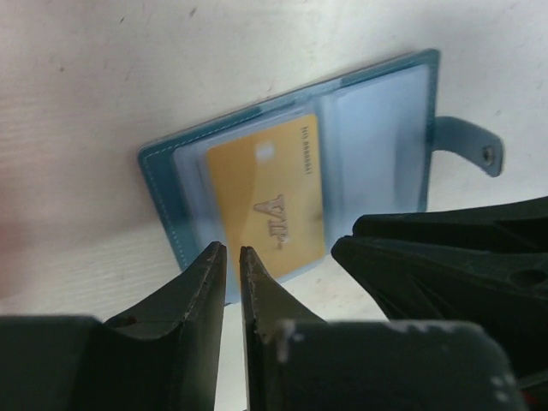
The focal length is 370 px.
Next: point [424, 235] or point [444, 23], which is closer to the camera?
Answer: point [424, 235]
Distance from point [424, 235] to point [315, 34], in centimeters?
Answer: 10.2 cm
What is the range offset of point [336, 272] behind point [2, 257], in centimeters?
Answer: 10.8 cm
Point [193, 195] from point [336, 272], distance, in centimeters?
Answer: 12.3 cm
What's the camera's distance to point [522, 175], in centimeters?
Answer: 30.9 cm
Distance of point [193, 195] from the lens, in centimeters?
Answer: 16.9 cm
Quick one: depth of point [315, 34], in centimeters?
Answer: 16.8 cm
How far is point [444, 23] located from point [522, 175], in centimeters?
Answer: 16.9 cm
